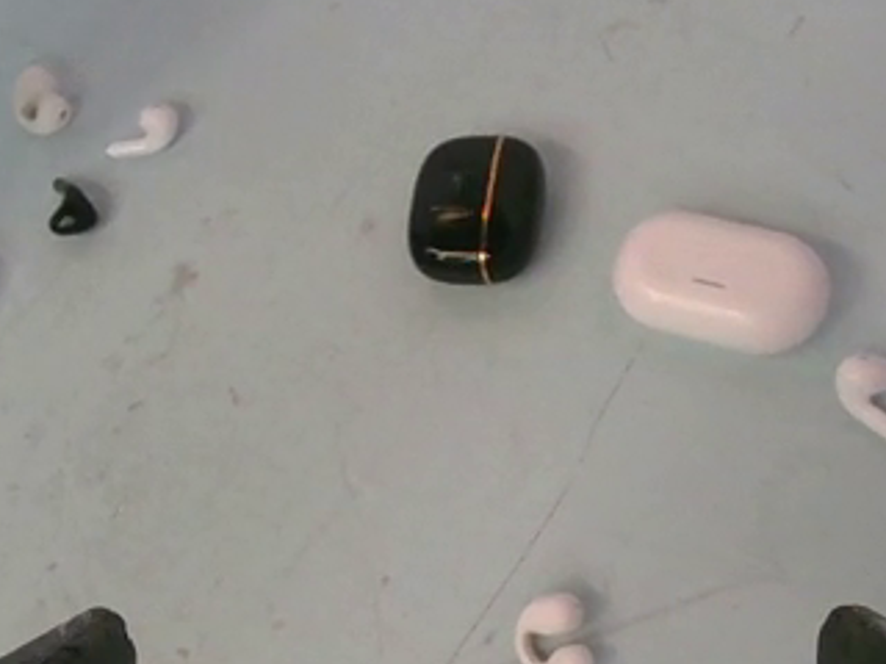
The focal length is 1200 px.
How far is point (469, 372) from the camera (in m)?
0.395
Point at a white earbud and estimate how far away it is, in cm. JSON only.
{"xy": [549, 618], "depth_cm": 34.9}
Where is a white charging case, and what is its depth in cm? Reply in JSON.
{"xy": [721, 280], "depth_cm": 36.0}
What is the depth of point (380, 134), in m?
0.438
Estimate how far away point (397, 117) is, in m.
0.439
